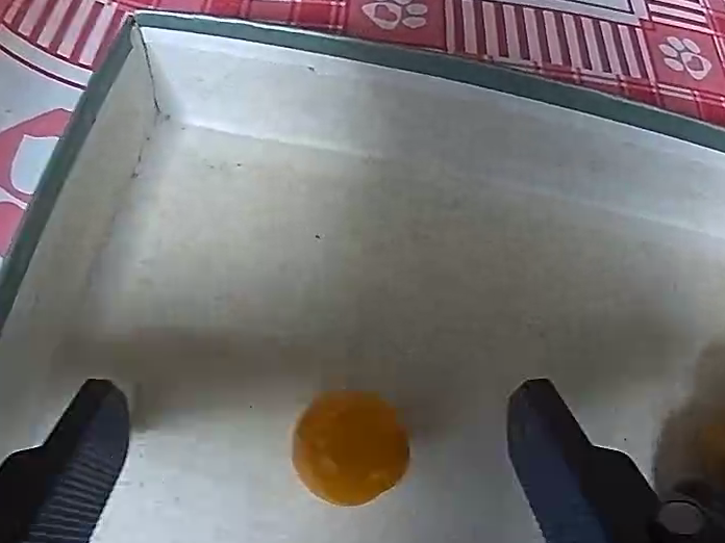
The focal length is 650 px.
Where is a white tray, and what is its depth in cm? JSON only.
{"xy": [263, 215], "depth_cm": 15.0}
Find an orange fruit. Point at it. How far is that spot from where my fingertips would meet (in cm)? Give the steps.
Where the fingertips would meet: pixel (318, 388), depth ≈ 13.1 cm
Orange fruit: pixel (350, 436), depth ≈ 11.3 cm
Ahead = object depth − fingertip depth = 11.3 − 13.1 = -1.8 cm
Right of the fingertips ≈ 0.6 cm
Down from the fingertips ≈ 0.5 cm
Distance = √(ahead² + right² + down²) = √((-1.8)² + 0.6² + 0.5²) = 2.0 cm
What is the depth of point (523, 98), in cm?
13.2
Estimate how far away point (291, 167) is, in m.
0.15
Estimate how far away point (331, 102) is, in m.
0.15
